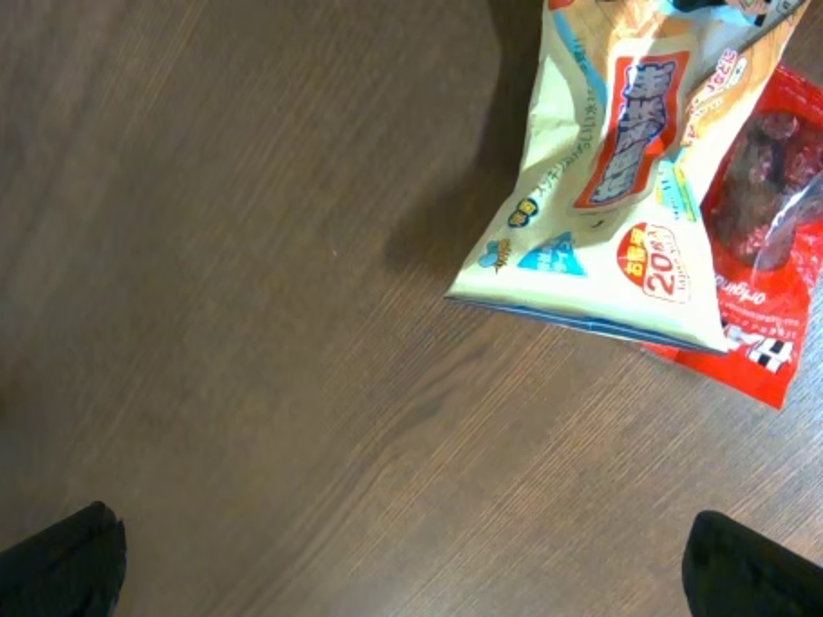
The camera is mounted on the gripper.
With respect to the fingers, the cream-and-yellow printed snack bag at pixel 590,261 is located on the right.
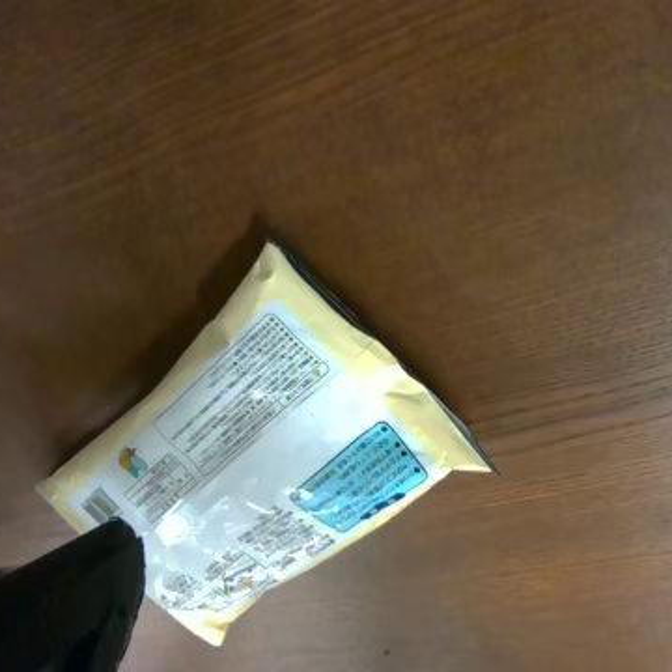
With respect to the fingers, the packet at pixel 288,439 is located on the left.
